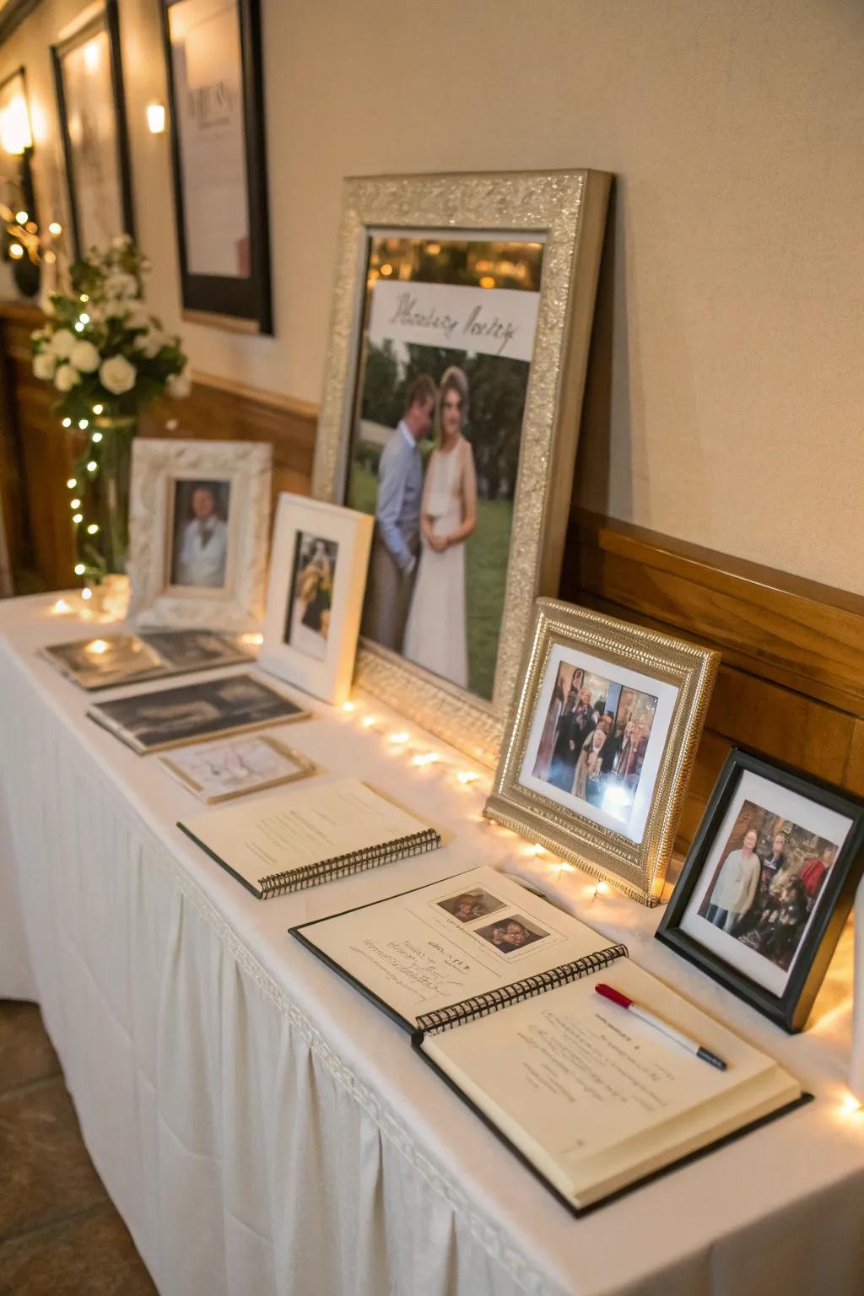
Q1. Which is nearest the camera out of the black and white photograph located at (193, 712) and the surface at (683, 928)?
A1. The surface at (683, 928).

Q2. Which is nearest the camera out of the open guest book located at (548, 1032) and the surface at (475, 364)?
A2. The open guest book located at (548, 1032).

Q3. Estimate, in the real 3D scene, the distance from the black and white photograph located at (193, 712) to the open guest book located at (548, 1032).
A3. 0.7 m.

Q4. From where this photo was taken, how far away is the cream guest book page located at (448, 941)?
A4. 1.5 m.

Q5. I want to know how far the surface at (766, 1009) is from the camera.
A5. 1.4 m.

Q6. how far apart the cream guest book page located at (448, 941) and the surface at (766, 1009)
A6. 0.3 m.

Q7. Looking at this photo, what's the depth of the surface at (656, 132)?
A7. 1.6 m.

Q8. I need the actual distance from the surface at (656, 132) to the surface at (475, 364), not the on-screen one.
A8. 0.3 m.

